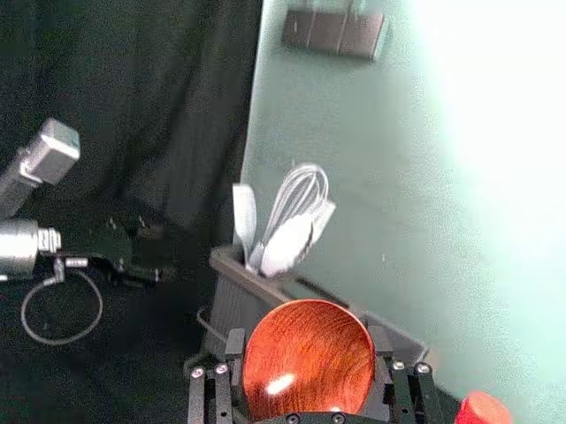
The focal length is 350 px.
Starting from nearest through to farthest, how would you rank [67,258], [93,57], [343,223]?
[67,258]
[93,57]
[343,223]

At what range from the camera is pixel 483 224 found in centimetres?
70.7

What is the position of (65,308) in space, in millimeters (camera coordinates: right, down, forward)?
(-281, 125, 447)

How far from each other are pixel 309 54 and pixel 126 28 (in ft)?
1.365

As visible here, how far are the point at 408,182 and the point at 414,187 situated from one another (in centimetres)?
1.8

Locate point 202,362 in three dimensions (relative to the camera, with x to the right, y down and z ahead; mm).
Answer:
(-97, 183, 423)

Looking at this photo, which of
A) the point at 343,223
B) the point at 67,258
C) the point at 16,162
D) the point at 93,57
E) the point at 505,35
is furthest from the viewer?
the point at 343,223

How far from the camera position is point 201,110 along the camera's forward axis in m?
0.909

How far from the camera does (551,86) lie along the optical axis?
0.607 meters

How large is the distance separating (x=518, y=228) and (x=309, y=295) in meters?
0.554

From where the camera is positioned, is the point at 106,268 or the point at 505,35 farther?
the point at 505,35

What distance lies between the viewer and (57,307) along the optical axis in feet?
1.459

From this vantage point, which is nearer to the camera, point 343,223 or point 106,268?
point 106,268

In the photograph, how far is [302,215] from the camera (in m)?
0.317

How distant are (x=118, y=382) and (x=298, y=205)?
0.893 feet

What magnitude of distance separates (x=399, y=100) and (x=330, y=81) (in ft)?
0.588

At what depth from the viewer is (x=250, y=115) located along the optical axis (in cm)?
100.8

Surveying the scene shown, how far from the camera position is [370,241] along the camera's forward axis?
2.831ft

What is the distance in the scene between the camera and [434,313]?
800 mm

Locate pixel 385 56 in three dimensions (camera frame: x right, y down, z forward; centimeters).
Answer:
(22.5, -34.2, 75.9)

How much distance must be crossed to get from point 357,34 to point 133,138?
0.562 metres

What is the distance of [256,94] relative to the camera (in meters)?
0.982
